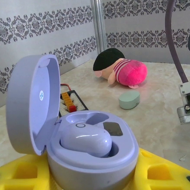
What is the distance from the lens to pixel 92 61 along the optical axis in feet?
2.640

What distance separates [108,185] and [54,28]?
0.655 metres

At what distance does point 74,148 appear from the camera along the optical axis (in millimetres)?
68

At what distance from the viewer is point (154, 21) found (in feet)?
2.263

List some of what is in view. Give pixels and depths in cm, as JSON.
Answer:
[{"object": "lavender charging case", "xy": [89, 156], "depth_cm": 6.4}]

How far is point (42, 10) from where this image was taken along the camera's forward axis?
578 mm

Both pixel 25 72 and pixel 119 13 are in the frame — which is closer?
pixel 25 72

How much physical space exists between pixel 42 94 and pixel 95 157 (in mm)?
51

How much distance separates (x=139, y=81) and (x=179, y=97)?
114mm

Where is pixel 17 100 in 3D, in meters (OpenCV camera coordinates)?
(-0.027, 0.002, 0.058)

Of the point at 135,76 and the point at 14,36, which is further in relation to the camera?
the point at 14,36

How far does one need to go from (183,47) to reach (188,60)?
0.054 m

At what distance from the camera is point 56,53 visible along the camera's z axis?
657 millimetres

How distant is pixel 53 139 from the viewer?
7.4 cm

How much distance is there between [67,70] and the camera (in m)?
0.717

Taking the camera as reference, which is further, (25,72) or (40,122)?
(40,122)

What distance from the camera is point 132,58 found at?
0.817m

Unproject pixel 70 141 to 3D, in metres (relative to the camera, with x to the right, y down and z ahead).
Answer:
(-0.010, 0.019, 0.069)
